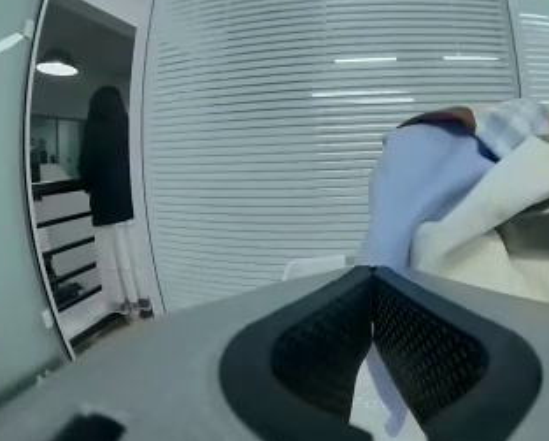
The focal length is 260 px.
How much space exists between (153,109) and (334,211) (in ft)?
2.02

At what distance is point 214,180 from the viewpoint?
2.500 feet

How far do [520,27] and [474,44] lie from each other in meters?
0.16

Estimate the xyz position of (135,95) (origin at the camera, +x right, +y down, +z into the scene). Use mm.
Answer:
(-457, -353, 785)

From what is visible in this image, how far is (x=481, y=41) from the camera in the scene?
0.41 m

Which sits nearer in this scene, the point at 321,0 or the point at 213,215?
the point at 321,0

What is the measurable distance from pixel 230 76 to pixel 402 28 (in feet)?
1.58

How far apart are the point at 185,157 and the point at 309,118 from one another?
1.253 feet

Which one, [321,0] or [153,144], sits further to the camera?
[153,144]

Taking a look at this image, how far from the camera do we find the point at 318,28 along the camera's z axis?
0.56 m

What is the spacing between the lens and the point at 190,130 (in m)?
0.75

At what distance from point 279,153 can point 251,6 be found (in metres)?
0.43

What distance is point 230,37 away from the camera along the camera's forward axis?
64.8 cm

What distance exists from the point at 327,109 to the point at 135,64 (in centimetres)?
63.8

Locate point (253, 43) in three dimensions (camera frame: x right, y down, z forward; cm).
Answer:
(-8.5, -46.3, 63.0)

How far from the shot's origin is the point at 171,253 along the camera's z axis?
890mm

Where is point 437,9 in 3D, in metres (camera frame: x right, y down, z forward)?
(0.383, -0.523, 0.433)

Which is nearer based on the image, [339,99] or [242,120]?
[339,99]

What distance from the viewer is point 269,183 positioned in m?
0.71

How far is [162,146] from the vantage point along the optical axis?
80.1 cm

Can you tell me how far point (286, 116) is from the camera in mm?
647
